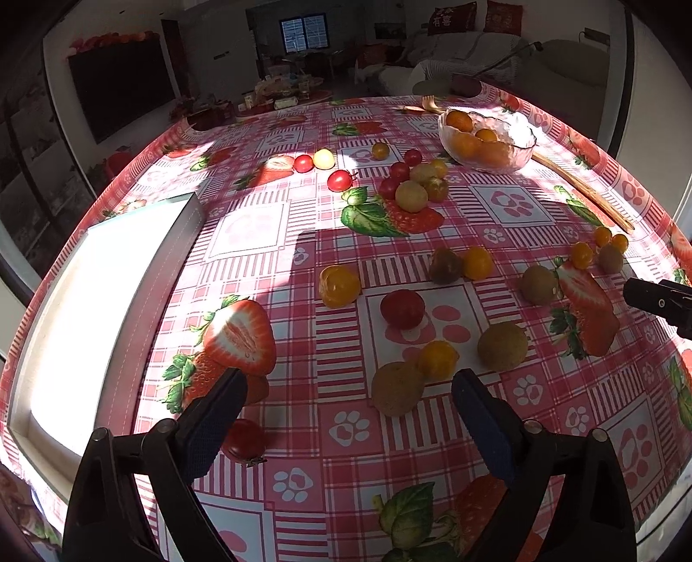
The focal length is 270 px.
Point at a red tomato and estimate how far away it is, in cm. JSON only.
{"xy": [402, 307], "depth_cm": 13.6}
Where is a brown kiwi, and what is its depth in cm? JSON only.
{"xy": [503, 344], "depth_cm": 11.2}
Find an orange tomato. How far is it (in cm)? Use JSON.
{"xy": [459, 119], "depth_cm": 24.9}
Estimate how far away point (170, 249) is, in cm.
17.5
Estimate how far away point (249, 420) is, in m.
0.11
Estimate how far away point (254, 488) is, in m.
0.10
